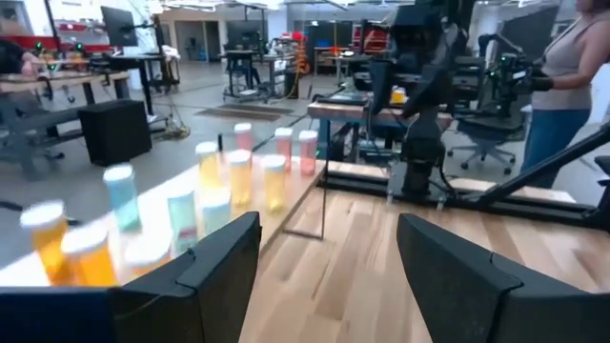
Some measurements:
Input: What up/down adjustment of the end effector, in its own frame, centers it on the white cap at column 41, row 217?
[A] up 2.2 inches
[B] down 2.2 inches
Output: B
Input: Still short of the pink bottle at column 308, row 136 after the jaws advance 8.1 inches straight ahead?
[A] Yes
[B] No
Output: A
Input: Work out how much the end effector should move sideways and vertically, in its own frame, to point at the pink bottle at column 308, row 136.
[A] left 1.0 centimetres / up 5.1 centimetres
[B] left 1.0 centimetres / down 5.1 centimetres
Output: B
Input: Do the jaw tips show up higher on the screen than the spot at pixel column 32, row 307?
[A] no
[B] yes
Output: B
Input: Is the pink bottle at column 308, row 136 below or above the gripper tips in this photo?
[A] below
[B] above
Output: B
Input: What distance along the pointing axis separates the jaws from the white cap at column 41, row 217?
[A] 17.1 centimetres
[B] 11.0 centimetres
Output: B
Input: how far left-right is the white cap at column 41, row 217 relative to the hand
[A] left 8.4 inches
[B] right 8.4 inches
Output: A
